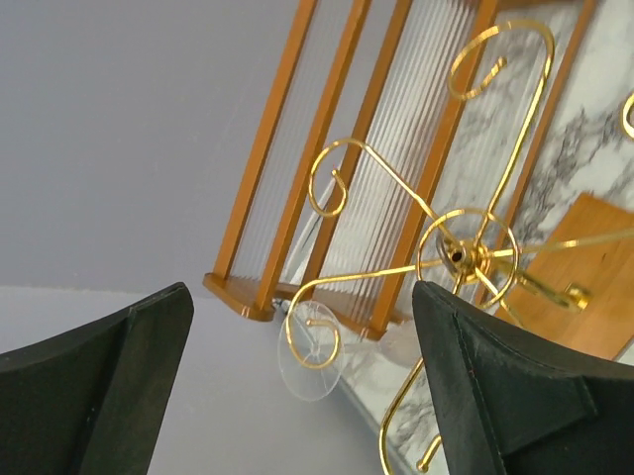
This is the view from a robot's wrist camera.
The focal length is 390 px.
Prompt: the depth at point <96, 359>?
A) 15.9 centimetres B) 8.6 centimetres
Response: B

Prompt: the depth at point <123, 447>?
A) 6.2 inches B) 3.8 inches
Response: B

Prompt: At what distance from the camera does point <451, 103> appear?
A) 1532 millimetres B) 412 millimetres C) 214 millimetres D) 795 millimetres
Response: B

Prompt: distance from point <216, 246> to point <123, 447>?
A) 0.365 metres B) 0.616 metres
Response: B

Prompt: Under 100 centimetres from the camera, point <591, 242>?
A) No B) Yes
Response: B

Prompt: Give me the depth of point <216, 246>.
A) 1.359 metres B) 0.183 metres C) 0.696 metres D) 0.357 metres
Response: C

